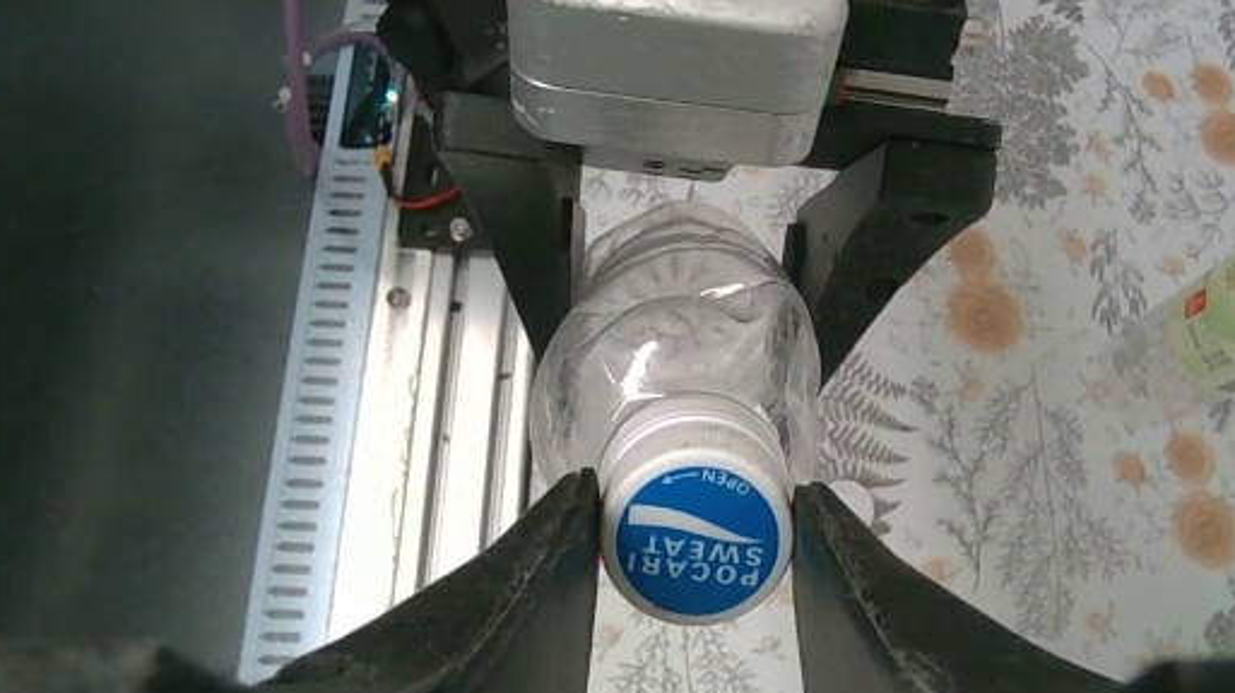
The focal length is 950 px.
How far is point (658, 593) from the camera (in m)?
0.144
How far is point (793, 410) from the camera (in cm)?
18.8
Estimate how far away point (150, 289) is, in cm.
51.0
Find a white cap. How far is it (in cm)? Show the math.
Pixel: (692, 468)
Edge pixels: (688, 395), (702, 623)
Apparent size = sqrt((702 - 688)^2 + (623 - 395)^2) = 228 px
Real size: about 3.6 cm
Depth = focal length * real size / apparent size = 950 * 3.6 / 228 = 15.0 cm
